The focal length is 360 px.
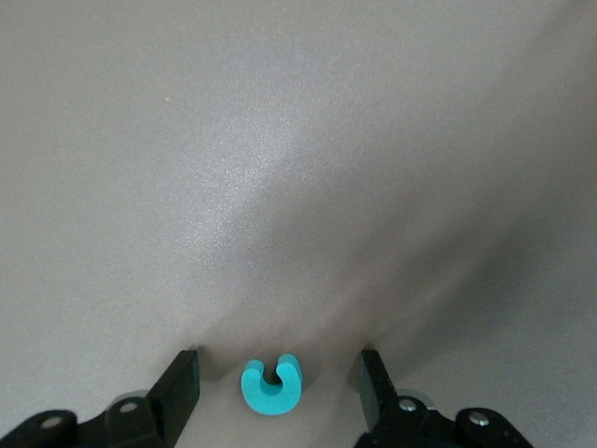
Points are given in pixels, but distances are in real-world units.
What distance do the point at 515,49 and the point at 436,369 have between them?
0.420ft

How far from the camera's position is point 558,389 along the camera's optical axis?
144mm

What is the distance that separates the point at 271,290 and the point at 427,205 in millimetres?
71

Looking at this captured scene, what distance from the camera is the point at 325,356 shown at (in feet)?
0.491

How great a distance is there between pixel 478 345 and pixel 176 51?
0.555 feet

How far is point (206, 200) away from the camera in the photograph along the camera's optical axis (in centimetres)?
14.8

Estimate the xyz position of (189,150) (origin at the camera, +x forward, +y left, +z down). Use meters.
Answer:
(0.146, 0.045, -0.031)

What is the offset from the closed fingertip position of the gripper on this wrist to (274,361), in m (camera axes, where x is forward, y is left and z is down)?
(-0.013, 0.001, -0.006)

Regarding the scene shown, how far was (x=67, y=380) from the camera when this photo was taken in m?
0.158

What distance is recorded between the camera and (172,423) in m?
0.125

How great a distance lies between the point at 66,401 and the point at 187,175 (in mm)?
115

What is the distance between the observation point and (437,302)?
0.475ft

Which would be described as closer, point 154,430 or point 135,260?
point 154,430

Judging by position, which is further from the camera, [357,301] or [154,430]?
[357,301]

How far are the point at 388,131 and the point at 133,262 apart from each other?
11.8 centimetres

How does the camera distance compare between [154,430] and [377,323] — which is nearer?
[154,430]

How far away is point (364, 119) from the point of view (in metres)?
0.141

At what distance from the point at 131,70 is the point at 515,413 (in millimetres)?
210

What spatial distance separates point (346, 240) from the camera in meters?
0.145

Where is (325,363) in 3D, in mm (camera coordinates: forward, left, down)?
(150, -10, 56)

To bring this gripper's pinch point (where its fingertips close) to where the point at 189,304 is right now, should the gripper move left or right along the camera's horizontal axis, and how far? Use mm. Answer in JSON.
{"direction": "left", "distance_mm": 37}

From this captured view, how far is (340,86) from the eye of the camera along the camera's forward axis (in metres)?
0.141

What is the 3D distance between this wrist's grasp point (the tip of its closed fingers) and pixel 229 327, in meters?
0.032

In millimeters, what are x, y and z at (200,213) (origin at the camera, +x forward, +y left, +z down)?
(148, 42, -6)

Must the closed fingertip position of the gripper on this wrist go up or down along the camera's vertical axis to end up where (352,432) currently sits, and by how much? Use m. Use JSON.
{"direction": "down", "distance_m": 0.024}
